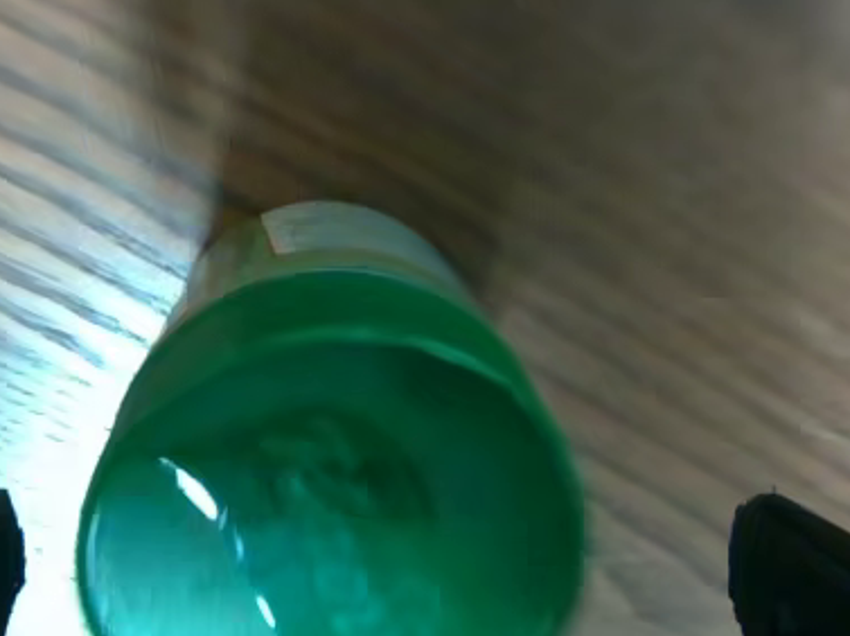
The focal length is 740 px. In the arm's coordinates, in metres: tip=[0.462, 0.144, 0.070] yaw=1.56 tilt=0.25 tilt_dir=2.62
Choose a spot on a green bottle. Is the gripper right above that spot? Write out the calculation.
Green bottle: at (332, 486)
Where the gripper would land: (364, 531)
Error right in the picture ≈ -0.004 m
Error up in the picture ≈ 0.009 m
Picture right, in the arm's axes = (cos(yaw), sin(yaw)) = (cos(1.56), sin(1.56)) = (0.011, 1.000)
Picture up, in the arm's axes = (-sin(yaw), cos(yaw)) = (-1.000, 0.011)
Move = error right × picture right + error up × picture up = -0.004 × (0.011, 1.000) + 0.009 × (-1.000, 0.011) = (-0.009, -0.004) m
Target = tip + move = (0.462, 0.144) + (-0.009, -0.004) = (0.453, 0.140) m
Distance to move = √((-0.009)² + (-0.004)²) = 0.010 m
Lined up (within 0.02 m)? 0.010 < 0.02, so yes
